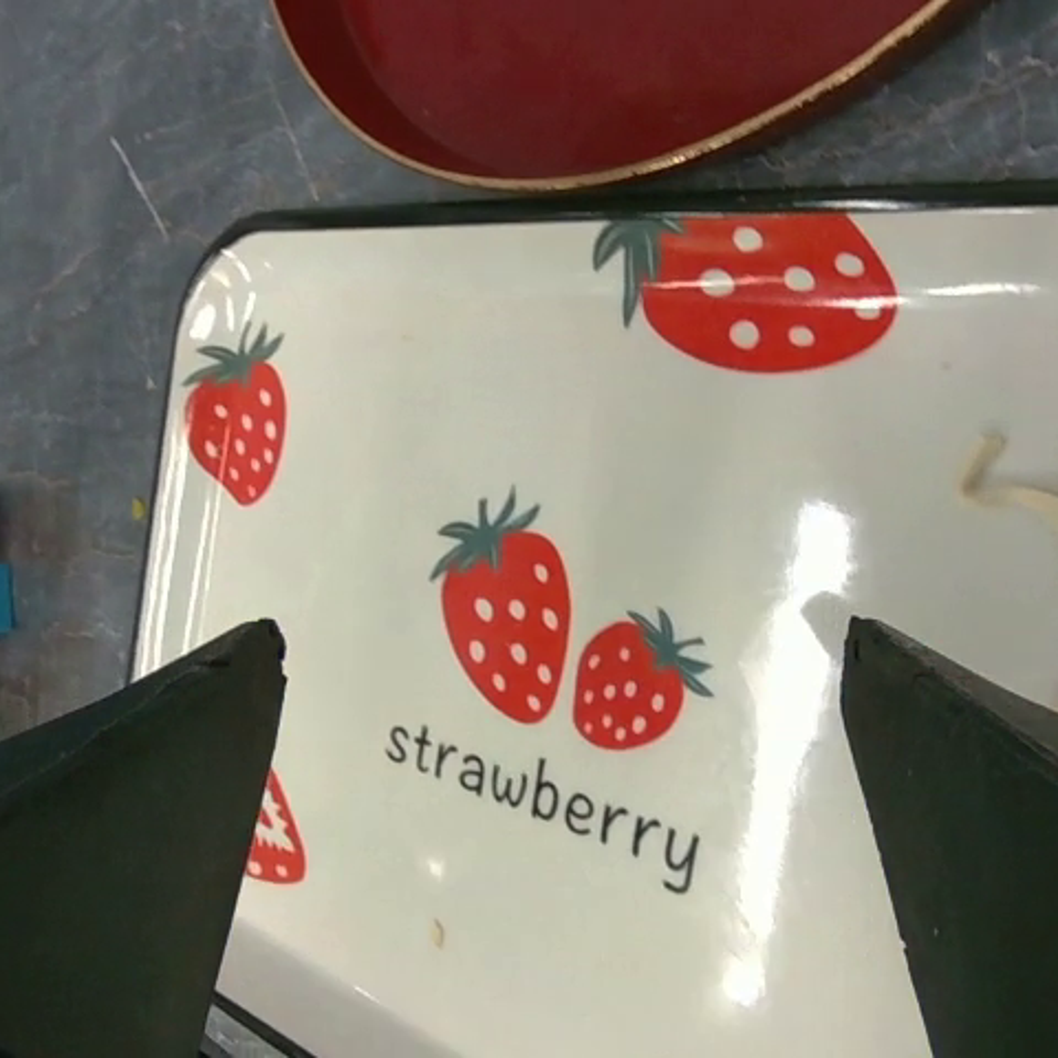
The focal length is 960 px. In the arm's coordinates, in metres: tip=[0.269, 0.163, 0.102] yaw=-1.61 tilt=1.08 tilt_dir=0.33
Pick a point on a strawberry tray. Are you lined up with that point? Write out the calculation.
Strawberry tray: at (569, 430)
Spot straight below the gripper: (782, 631)
Error right in the picture ≈ -0.061 m
Error up in the picture ≈ 0.055 m
Picture right, in the arm's axes = (cos(yaw), sin(yaw)) = (cos(-1.61), sin(-1.61)) = (-0.039, -0.999)
Picture up, in the arm's axes = (-sin(yaw), cos(yaw)) = (0.999, -0.039)
Move = error right × picture right + error up × picture up = -0.061 × (-0.039, -0.999) + 0.055 × (0.999, -0.039) = (0.057, 0.059) m
Target = tip + move = (0.269, 0.163) + (0.057, 0.059) = (0.326, 0.222) m
Length of the move = √(0.057² + 0.059²) = 0.082 m
Lined up (within 0.02 m)? 0.082 ≥ 0.02, so no
